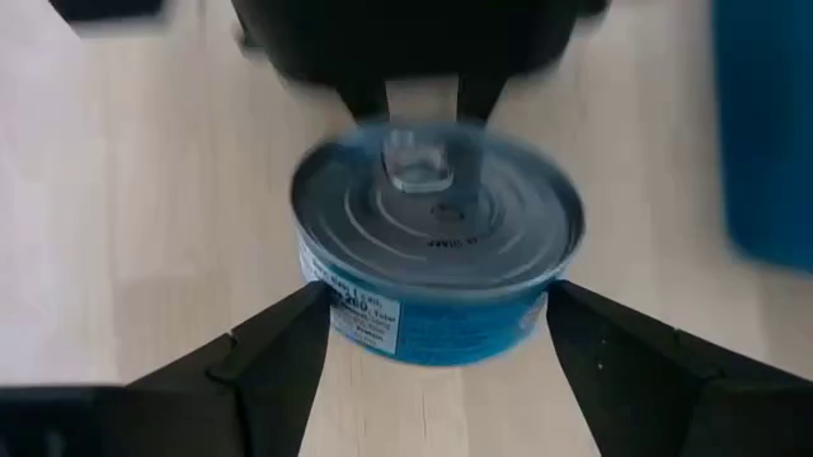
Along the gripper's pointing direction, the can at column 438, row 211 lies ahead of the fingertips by 0.9 cm.
